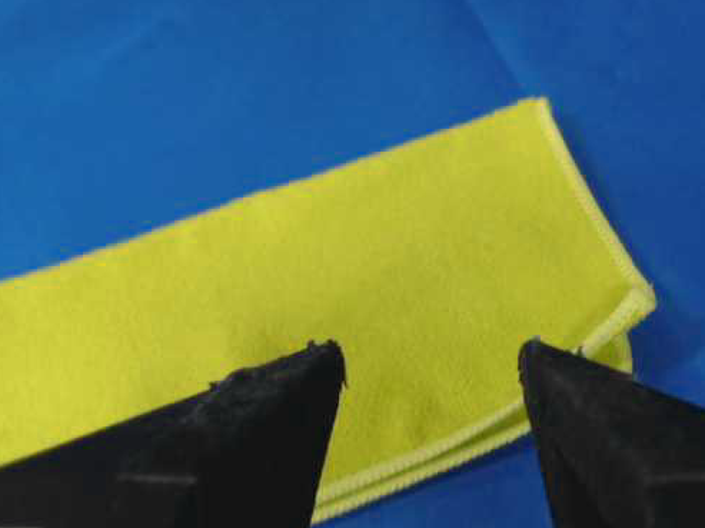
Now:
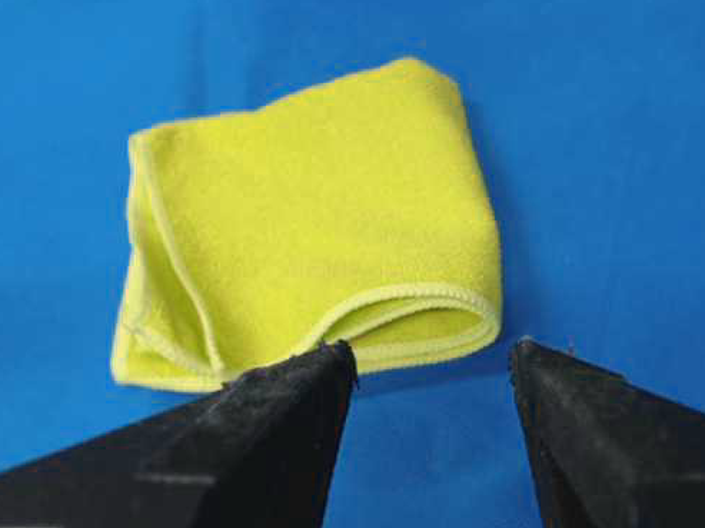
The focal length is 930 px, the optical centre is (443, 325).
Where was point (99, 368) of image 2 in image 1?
out of view
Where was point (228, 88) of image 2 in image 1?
out of view
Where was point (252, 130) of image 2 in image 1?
out of view
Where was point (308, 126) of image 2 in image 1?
[24, 314]
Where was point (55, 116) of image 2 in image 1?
out of view
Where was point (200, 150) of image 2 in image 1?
out of view
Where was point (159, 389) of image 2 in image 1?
out of view
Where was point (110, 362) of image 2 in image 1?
out of view
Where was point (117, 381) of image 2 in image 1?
out of view
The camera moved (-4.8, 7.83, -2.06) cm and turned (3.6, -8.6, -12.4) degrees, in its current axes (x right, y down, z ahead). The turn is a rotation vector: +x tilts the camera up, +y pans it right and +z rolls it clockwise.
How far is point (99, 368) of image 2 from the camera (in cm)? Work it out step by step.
Match in image 1: out of view, so can't triangulate
Estimated depth: about 37.0 cm
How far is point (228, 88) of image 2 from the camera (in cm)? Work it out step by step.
Match in image 1: out of view, so can't triangulate
Estimated depth: about 47.2 cm
